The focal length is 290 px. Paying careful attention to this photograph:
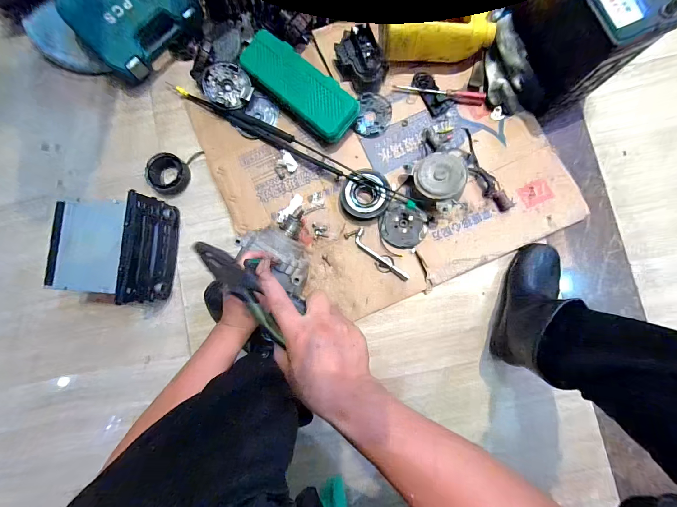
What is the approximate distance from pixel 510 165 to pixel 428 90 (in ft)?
0.799

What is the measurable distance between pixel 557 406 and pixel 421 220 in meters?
0.480

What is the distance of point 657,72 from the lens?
0.655 meters

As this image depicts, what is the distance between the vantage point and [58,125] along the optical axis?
0.733 m

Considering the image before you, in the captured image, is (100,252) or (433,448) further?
(100,252)

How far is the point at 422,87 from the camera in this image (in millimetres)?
648

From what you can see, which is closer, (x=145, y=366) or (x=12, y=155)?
(x=145, y=366)

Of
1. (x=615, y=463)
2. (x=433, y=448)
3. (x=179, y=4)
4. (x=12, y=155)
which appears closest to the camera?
(x=433, y=448)

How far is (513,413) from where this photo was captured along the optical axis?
597 millimetres

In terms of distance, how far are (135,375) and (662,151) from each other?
48.88 inches

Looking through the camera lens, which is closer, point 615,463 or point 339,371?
point 339,371

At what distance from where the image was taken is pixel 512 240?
1.979 feet

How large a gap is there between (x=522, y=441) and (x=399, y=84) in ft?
2.605

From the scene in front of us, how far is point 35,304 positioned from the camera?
0.668 m

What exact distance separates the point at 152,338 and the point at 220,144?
0.463 metres

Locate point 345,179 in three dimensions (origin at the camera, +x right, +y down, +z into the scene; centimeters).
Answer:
(1.6, -15.6, 61.4)

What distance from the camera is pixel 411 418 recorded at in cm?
26.1

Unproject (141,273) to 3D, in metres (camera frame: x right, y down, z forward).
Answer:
(-0.381, 0.039, 0.565)

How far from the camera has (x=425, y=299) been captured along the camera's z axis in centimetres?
61.2

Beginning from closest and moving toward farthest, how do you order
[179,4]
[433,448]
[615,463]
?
[433,448] < [615,463] < [179,4]

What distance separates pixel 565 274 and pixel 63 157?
1.208 metres

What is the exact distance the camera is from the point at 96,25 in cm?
65.8

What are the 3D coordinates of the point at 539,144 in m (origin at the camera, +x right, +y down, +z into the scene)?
(0.428, -0.233, 0.625)
